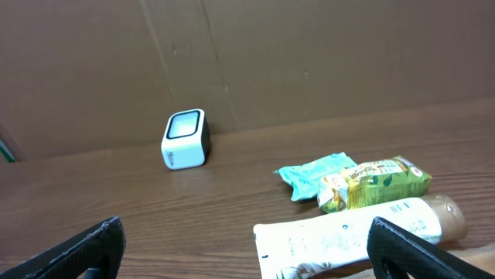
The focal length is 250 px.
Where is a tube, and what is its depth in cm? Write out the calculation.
Location: (308, 246)
Endpoints: (258, 255), (464, 219)
Apparent size = √((464 - 258)² + (255 - 219)²) = 209 px
Physical size ≈ 21.0 cm
Depth = focal length · physical size / apparent size = 250 · 21.0 / 209 = 25.1 cm
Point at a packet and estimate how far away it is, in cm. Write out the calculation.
Location: (377, 182)
Endpoints: (317, 193), (426, 172)
Apparent size = √((426 - 317)² + (193 - 172)²) = 111 px
Physical size ≈ 13.6 cm
Depth = focal length · physical size / apparent size = 250 · 13.6 / 111 = 30.6 cm
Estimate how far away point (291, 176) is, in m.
0.376
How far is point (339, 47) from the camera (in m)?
0.534
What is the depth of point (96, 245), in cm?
7.8
